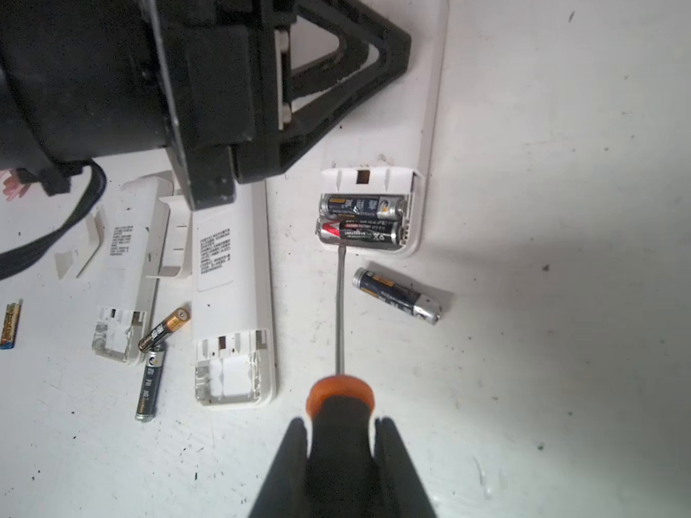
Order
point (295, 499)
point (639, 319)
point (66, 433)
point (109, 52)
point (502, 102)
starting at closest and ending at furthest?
point (295, 499), point (109, 52), point (639, 319), point (502, 102), point (66, 433)

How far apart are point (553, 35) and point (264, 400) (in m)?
0.209

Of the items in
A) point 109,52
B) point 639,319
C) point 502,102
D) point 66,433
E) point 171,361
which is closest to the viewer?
point 109,52

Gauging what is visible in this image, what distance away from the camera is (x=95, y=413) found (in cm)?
27.1

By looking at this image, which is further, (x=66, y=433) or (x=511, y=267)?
(x=66, y=433)

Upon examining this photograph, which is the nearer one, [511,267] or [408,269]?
[511,267]

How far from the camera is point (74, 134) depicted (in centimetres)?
9.5

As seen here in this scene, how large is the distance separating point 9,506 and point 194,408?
0.249m

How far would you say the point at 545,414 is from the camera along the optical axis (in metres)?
0.132

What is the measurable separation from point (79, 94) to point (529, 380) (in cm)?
17.0

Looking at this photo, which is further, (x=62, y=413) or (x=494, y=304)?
(x=62, y=413)

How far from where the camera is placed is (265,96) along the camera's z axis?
0.345ft

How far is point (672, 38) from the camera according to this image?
125mm

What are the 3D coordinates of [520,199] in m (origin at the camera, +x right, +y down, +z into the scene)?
(0.073, -0.024, 0.144)

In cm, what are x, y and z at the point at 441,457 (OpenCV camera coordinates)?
(3.9, 7.5, 14.8)

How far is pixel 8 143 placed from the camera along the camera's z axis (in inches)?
3.51

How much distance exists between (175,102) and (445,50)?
0.460 ft

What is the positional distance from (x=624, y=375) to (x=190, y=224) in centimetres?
24.5

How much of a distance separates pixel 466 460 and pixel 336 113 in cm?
13.9

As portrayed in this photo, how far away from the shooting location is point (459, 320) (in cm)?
15.1

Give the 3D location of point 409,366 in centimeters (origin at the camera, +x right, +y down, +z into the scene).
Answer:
(2.9, 4.4, 15.9)

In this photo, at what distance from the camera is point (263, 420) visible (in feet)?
0.636

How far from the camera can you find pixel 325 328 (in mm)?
182
